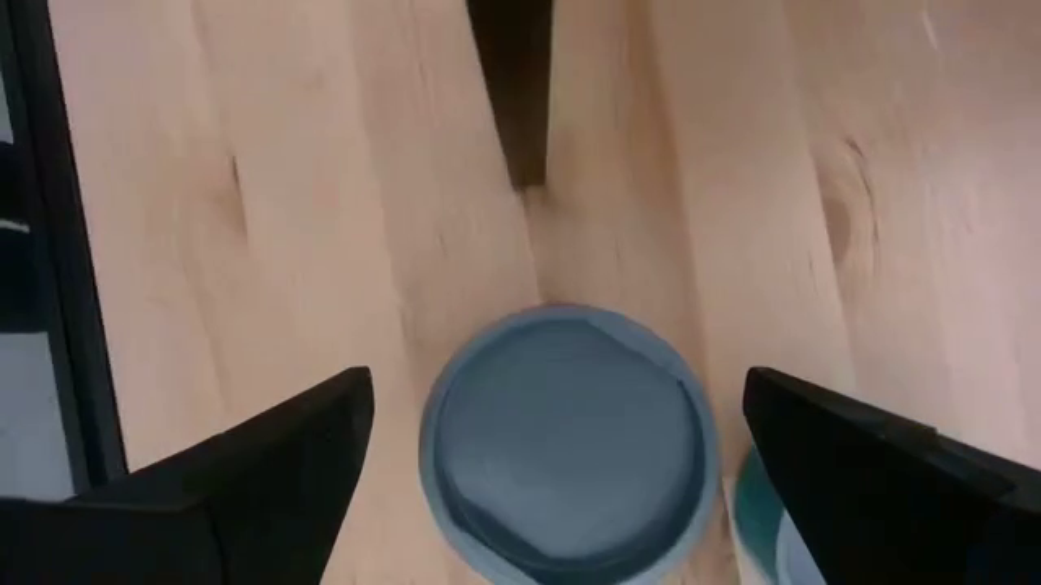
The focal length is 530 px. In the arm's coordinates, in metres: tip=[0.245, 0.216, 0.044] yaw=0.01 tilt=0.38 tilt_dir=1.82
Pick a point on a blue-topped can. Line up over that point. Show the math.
Blue-topped can: at (568, 447)
Spot straight below the gripper: (566, 377)
Gap right in the image: about 0.000 m
Gap up in the image: about -0.016 m
Image right, in the arm's axes = (cos(yaw), sin(yaw)) = (cos(0.01), sin(0.01)) = (1.000, 0.010)
Image up, in the arm's axes = (-sin(yaw), cos(yaw)) = (-0.010, 1.000)
Move = gap right * image right + gap up * image up = 0.000 * (1.000, 0.010) + (-0.016) * (-0.010, 1.000) = (0.000, -0.016) m
Target = tip + move = (0.245, 0.216) + (0.000, -0.016) = (0.245, 0.200) m
Length of the move = sqrt(0.000^2 + (-0.016)^2) = 0.016 m
Already lined up (within 0.02 m)? 0.016 < 0.02, so yes
